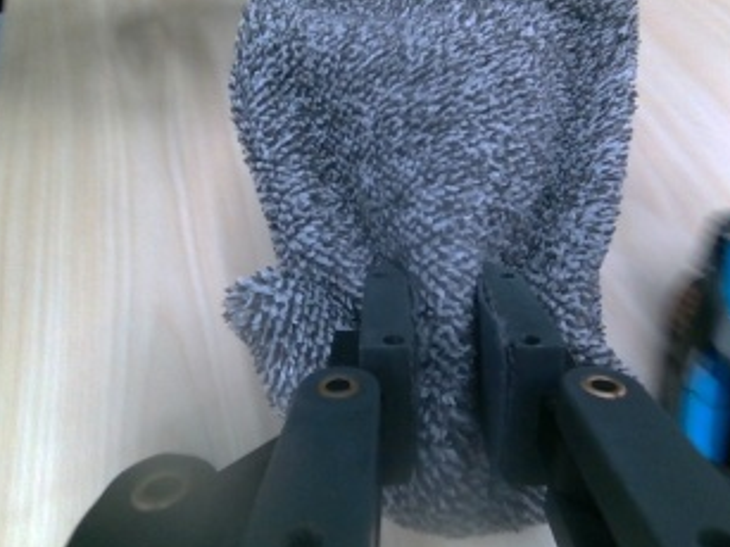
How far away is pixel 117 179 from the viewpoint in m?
0.22

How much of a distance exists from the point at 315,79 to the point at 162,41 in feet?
0.68

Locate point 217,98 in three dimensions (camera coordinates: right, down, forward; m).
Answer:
(-0.069, -0.082, 0.247)

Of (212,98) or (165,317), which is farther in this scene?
(212,98)

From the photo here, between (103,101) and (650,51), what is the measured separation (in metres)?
0.27

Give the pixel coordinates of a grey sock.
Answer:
(431,167)

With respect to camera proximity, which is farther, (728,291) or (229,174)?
(229,174)

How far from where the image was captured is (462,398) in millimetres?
86

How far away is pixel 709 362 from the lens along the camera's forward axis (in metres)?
0.14

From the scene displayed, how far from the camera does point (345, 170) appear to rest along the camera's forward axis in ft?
0.34

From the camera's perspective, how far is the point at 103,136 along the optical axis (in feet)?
0.78

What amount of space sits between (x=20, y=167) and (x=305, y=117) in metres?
0.19

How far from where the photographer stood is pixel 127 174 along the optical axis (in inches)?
8.86

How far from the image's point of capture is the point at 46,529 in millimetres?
153

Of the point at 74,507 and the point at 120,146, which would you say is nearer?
the point at 74,507

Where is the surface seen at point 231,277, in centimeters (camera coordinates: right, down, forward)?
(-4.9, 0.1, 19.4)

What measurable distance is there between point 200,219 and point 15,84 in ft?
0.46

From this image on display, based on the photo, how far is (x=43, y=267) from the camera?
0.20 meters
